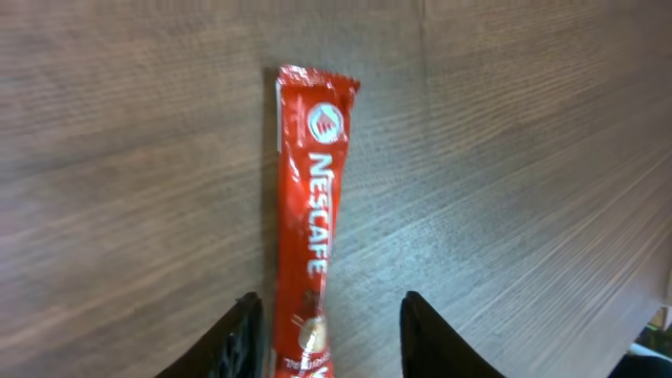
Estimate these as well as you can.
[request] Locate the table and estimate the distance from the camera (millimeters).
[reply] <525, 158>, 227mm
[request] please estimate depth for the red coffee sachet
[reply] 128mm
